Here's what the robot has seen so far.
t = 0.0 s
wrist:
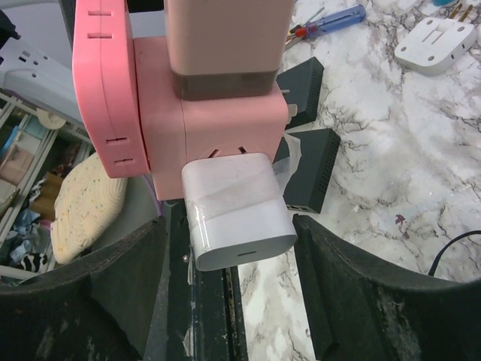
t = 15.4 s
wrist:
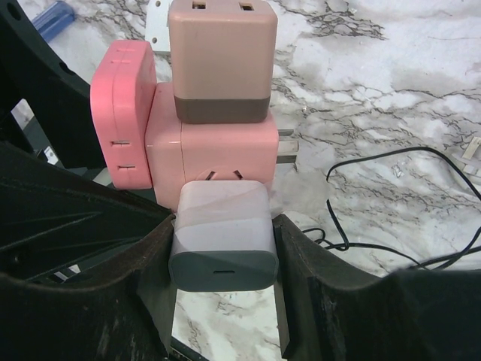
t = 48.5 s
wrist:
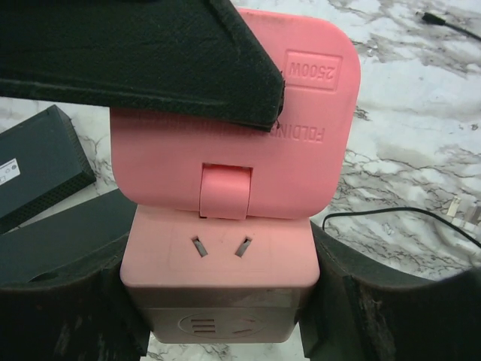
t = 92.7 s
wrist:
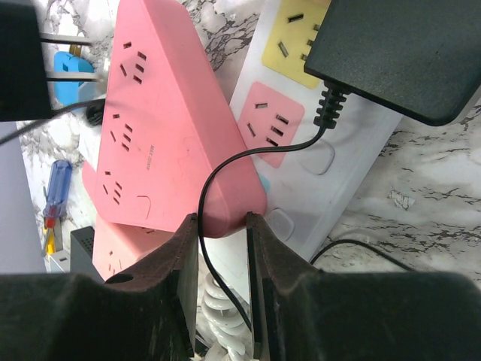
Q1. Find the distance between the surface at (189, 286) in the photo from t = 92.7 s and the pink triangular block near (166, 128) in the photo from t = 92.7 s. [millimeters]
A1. 81mm

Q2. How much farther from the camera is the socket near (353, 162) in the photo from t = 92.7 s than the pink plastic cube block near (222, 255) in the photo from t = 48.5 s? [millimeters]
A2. 35mm

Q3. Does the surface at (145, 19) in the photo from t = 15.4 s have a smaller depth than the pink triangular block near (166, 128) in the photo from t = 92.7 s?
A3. No

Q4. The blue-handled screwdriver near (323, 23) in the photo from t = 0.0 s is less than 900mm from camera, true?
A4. Yes

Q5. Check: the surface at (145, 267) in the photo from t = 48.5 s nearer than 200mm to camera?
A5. Yes

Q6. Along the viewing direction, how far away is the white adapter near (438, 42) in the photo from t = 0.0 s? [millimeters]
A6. 304mm

